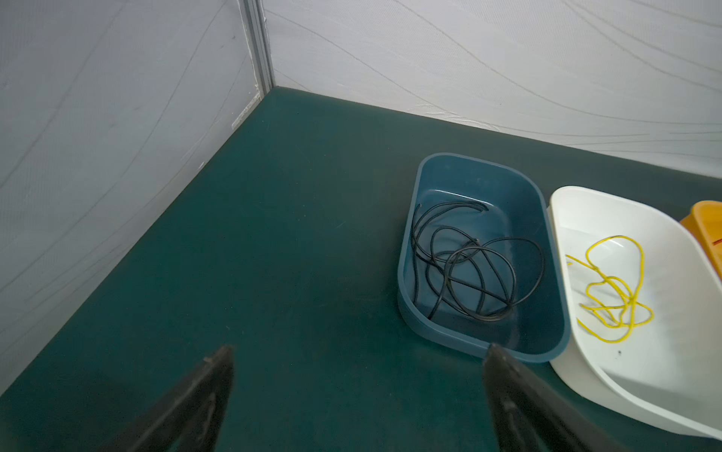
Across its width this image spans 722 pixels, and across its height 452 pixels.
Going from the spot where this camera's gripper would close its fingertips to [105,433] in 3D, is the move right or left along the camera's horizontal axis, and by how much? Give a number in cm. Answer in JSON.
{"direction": "left", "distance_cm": 21.8}

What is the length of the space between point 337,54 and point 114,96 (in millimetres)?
376

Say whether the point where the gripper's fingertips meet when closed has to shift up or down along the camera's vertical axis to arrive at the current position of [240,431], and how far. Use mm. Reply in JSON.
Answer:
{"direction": "down", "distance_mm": 129}

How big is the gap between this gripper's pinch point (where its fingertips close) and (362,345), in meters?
0.196

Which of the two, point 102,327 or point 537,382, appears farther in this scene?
point 102,327

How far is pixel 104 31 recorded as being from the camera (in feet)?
0.919

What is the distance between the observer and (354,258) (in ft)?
1.094

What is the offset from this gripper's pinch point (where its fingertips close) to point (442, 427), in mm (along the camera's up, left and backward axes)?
(-133, -81, -142)

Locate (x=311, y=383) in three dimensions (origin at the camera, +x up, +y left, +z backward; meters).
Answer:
(-0.155, 0.045, -0.251)

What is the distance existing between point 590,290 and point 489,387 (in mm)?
340

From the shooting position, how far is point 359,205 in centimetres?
38.8

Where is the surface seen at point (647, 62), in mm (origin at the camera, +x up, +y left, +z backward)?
(231, -469, -405)

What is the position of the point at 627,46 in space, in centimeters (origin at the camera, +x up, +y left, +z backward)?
(25.1, -42.9, -39.9)

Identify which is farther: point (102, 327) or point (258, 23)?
point (258, 23)

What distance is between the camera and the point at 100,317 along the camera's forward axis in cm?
27.6

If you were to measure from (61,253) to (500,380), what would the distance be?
426 millimetres

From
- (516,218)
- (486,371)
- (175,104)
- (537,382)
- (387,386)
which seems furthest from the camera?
(175,104)

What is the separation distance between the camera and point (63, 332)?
26.5 cm

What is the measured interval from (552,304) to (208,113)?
556mm

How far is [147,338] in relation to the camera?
26.6 cm

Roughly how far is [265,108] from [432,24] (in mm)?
352

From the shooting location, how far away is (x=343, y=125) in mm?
512

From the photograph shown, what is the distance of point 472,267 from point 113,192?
468mm

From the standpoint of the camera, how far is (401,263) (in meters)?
0.258

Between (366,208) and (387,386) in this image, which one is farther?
(366,208)

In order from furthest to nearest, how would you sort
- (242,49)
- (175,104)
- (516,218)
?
(242,49), (175,104), (516,218)

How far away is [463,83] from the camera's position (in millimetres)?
497
